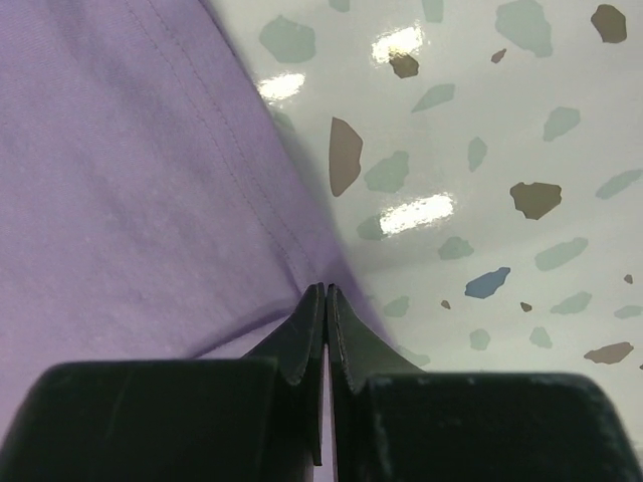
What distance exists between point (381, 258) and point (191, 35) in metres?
0.10

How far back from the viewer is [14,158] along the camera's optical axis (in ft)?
0.46

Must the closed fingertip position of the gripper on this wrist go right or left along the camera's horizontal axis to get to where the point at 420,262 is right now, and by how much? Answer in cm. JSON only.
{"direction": "right", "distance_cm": 3.8}

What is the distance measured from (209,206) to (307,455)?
0.341 feet

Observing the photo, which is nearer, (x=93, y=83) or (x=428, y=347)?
(x=93, y=83)

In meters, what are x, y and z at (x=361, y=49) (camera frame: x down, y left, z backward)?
(-0.063, -0.010, -0.126)

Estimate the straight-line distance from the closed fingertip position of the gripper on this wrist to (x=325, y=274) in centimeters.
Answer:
1.1

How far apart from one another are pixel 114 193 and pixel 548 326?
18.5cm

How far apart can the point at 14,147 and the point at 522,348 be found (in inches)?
8.55

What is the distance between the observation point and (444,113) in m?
0.14

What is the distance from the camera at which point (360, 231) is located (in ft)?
0.50

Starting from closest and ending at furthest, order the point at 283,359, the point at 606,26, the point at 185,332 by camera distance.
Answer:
1. the point at 283,359
2. the point at 606,26
3. the point at 185,332

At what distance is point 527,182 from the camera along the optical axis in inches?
5.69

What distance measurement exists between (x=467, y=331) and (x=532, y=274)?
0.120 feet

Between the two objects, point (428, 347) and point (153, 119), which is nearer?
point (153, 119)

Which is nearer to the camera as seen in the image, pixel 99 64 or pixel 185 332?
pixel 99 64

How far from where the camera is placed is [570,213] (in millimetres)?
150

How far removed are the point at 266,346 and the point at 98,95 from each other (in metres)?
0.10

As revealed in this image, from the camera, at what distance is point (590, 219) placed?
151 mm

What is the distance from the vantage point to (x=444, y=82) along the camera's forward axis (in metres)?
0.13

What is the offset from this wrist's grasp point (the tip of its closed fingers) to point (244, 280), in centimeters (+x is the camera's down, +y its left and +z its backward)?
(-0.4, 3.3, -1.0)

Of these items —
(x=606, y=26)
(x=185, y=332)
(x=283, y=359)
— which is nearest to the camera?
(x=283, y=359)

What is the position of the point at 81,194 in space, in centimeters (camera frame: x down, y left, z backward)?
(-2.0, 9.1, -14.4)

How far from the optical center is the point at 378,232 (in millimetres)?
153

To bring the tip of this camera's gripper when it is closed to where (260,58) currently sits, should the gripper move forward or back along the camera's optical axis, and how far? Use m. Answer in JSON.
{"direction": "back", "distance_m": 0.022}

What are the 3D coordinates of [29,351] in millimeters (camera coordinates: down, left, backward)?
(46, 133, -173)

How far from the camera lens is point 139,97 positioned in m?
0.13
